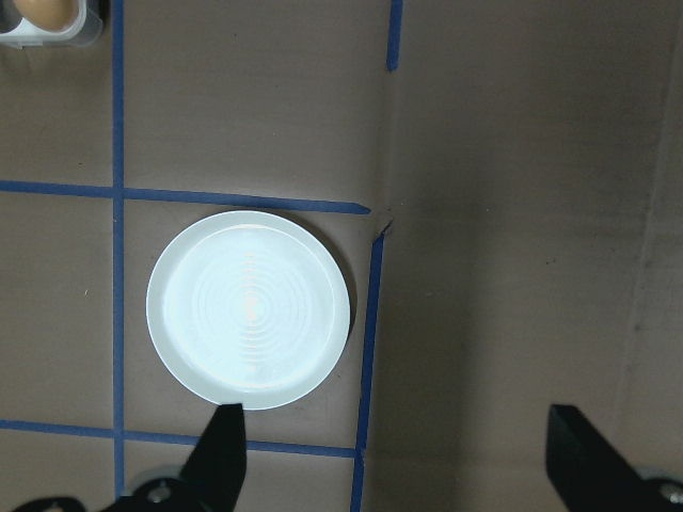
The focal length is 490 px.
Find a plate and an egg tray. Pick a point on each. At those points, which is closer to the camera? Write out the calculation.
Plate: at (248, 309), depth ~ 44.8 cm
Egg tray: at (38, 32), depth ~ 39.2 cm
Depths: 39.2 < 44.8
Closer to the camera: egg tray
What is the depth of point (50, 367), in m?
0.469
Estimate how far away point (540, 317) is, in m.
0.444
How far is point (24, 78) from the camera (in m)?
0.430
